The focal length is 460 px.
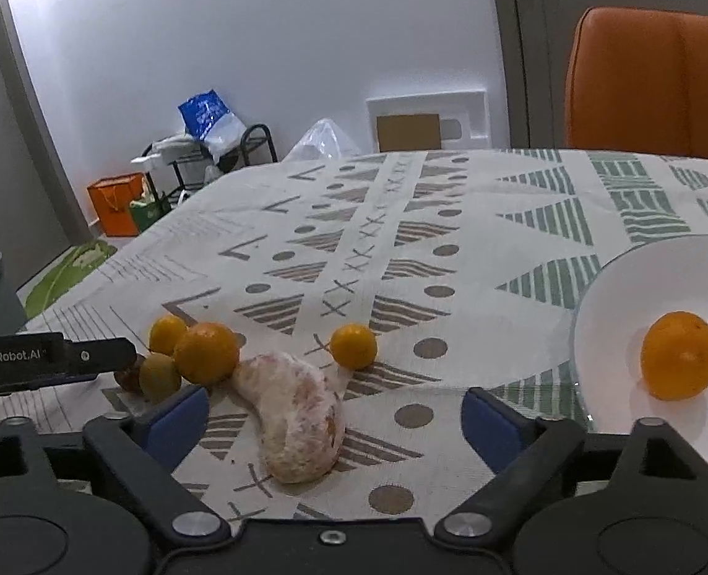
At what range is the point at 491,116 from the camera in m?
1.548

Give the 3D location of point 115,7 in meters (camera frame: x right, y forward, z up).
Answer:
(-1.140, 1.713, 1.355)

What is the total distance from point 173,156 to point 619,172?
1924mm

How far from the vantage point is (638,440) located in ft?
0.244

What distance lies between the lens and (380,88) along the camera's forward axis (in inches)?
64.35

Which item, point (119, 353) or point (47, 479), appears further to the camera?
point (119, 353)

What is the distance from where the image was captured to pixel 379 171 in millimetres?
477

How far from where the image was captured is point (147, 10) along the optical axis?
1.688 meters

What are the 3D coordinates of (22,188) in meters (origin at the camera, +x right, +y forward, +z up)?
(-1.909, 2.125, 0.570)

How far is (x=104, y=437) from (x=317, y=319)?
0.690 ft

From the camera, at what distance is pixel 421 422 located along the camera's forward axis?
208 millimetres

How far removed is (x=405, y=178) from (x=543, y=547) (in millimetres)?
425

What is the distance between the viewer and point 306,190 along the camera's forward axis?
1.552 feet

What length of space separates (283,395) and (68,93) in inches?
107.30

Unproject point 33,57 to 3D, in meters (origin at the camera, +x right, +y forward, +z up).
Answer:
(-1.804, 1.903, 1.306)

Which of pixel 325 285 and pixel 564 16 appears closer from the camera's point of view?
pixel 325 285

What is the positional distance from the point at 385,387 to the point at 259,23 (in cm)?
181.2

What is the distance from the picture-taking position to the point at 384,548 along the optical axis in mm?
54

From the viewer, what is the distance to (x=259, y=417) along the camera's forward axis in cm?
23.1

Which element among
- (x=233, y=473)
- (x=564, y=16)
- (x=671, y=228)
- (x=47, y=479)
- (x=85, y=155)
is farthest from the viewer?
(x=85, y=155)

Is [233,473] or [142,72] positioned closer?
[233,473]

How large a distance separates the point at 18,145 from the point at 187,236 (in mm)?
2513

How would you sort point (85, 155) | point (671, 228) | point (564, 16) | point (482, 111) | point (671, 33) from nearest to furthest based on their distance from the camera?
1. point (671, 228)
2. point (671, 33)
3. point (564, 16)
4. point (482, 111)
5. point (85, 155)
